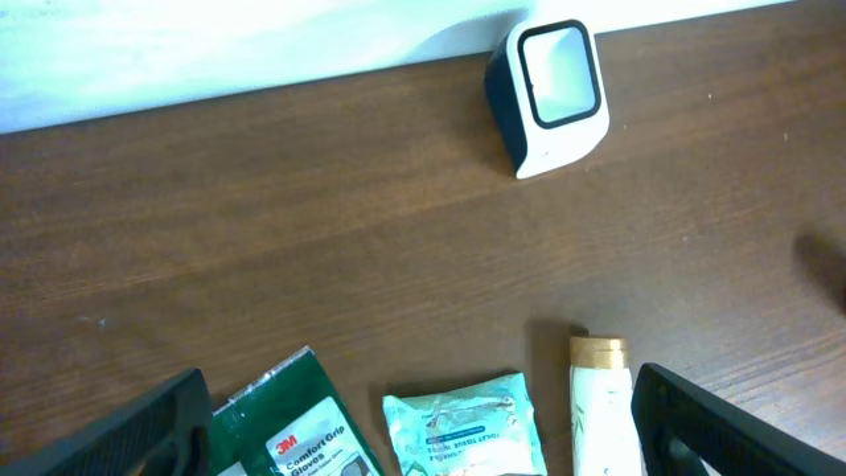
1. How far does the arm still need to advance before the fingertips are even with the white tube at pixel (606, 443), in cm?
That'd be 17.3 centimetres.
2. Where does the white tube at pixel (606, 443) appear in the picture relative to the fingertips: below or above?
The white tube at pixel (606, 443) appears below the fingertips in the picture.
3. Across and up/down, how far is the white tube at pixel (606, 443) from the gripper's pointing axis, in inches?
Shift 6.0 inches to the right and 9.4 inches down.
